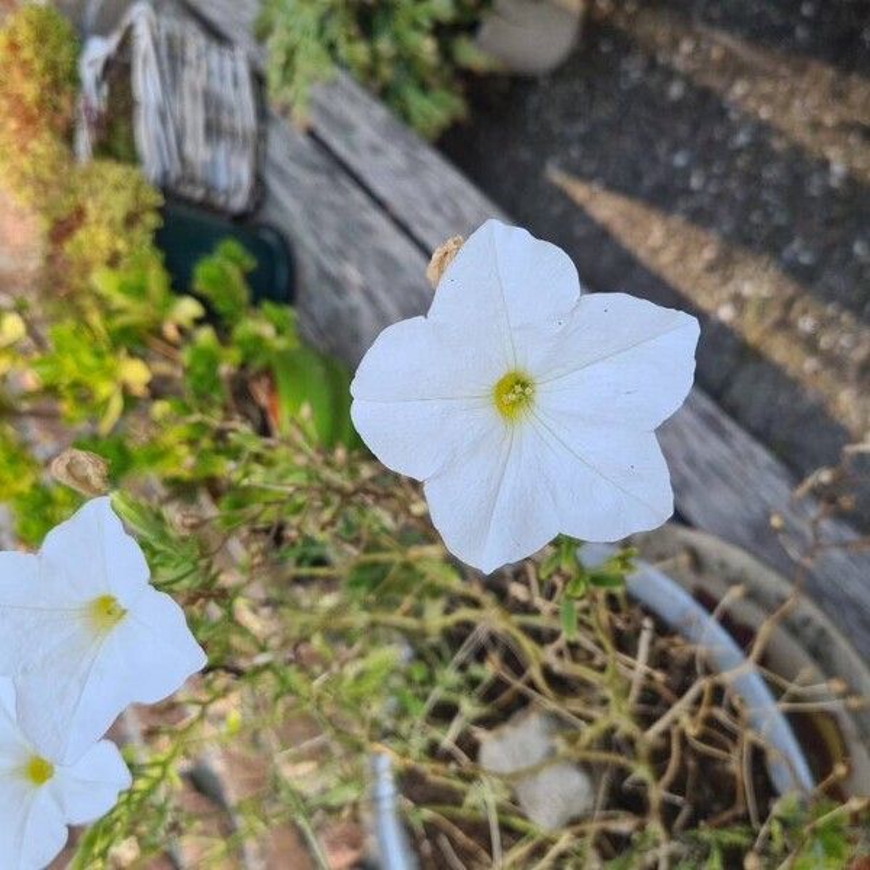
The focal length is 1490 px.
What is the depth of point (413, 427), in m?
0.30
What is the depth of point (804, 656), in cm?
44.2
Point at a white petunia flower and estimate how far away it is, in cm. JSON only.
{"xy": [528, 400], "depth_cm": 31.5}
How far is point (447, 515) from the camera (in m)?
0.30
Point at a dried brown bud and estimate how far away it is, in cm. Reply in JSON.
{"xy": [81, 471], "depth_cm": 32.4}
